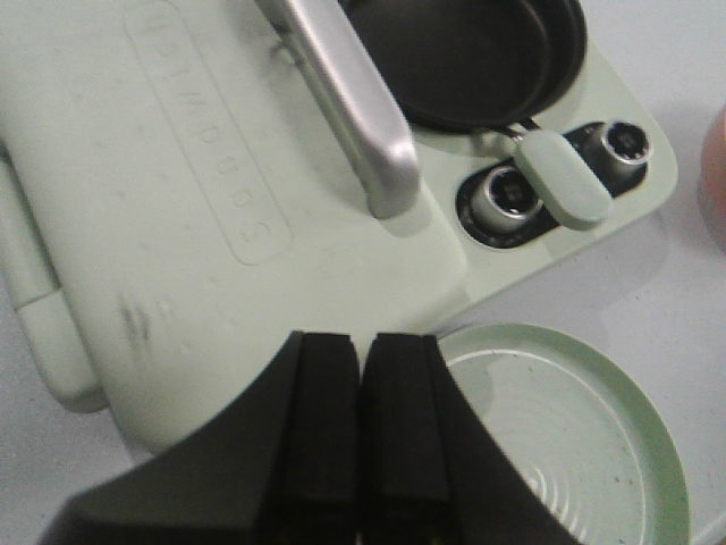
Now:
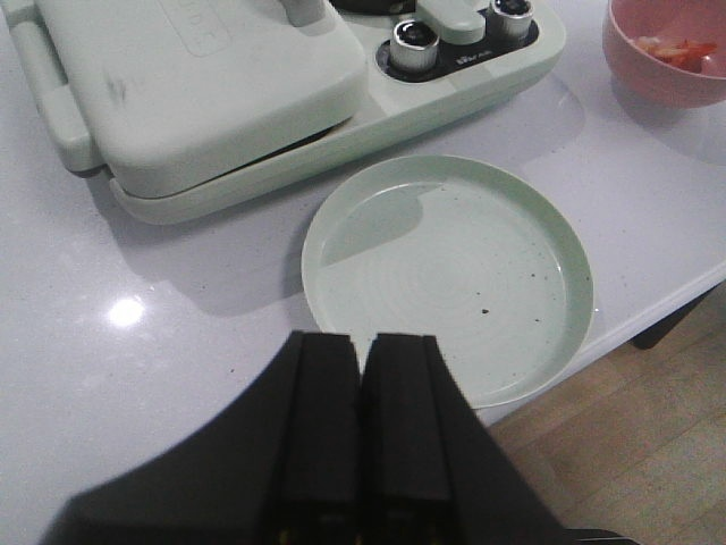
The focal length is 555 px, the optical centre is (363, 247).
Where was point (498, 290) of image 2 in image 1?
[580, 503]
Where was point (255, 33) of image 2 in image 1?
[325, 227]
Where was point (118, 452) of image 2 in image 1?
out of view
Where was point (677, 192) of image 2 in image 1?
out of view
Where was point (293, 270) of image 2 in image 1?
hidden
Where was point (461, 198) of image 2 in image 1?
[536, 368]
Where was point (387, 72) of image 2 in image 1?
[469, 230]
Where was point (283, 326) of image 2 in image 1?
out of view
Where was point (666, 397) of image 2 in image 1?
hidden
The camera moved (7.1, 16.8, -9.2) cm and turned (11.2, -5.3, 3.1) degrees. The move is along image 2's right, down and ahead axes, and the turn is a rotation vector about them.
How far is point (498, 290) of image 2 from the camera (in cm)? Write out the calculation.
Same point in image 1: (580, 503)
Lens distortion: small
With the camera's turn undone = (580, 503) rotated by (-11.2, 5.3, -3.1) degrees = (693, 650)
Disparity in y = 650 - 290 = 360 px
Pixels from centre = 650 - 247 = 403 px
Depth = (focal length * move down - pixels from centre * move ahead) / disparity = (555 * 16.8 - 403 * (-9.2)) / 360 = (9324 - (-3707.6)) / 360 = 13031.6 / 360 = 36.2 cm
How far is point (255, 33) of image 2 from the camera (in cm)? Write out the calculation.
Same point in image 1: (325, 227)
Lens distortion: small
With the camera's turn undone = (325, 227) rotated by (-11.2, 5.3, -3.1) degrees = (378, 337)
Disparity in y = 337 - 33 = 304 px
Pixels from centre = 337 - 247 = 90 px
Depth = (focal length * move down - pixels from centre * move ahead) / disparity = (555 * 16.8 - 90 * (-9.2)) / 304 = (9324 - (-828)) / 304 = 10152 / 304 = 33.4 cm
